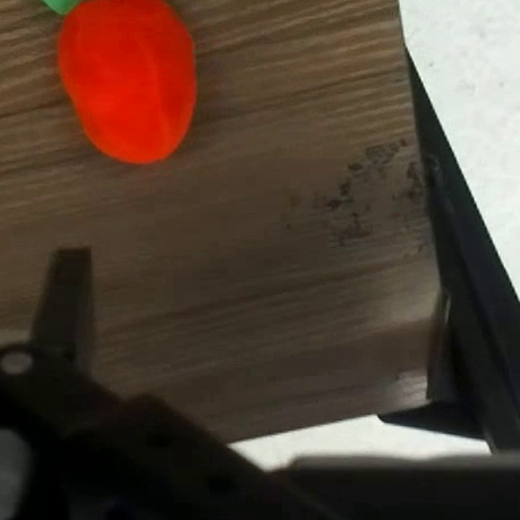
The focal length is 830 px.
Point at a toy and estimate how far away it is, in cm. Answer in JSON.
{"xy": [129, 77], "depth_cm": 26.5}
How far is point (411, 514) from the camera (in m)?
0.090
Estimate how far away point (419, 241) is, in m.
0.340
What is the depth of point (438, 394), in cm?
37.4
